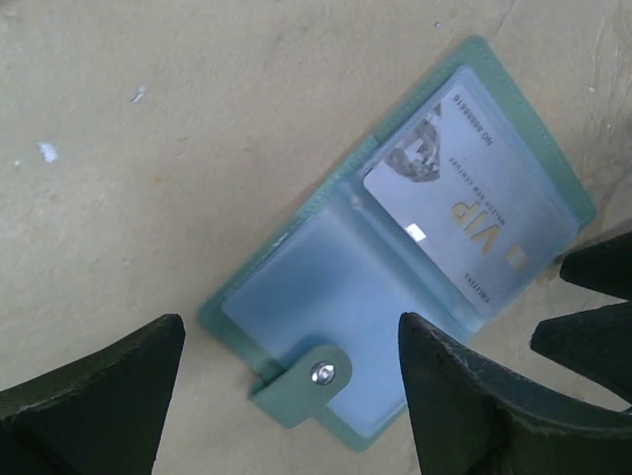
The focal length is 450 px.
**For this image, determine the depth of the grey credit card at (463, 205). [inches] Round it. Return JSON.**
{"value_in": 7}

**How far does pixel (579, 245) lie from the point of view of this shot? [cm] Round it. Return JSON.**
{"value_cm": 22}

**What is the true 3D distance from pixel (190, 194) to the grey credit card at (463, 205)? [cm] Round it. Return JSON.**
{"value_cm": 11}

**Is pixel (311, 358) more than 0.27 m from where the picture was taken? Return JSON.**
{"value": false}

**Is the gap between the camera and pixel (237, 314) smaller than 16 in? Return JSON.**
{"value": true}

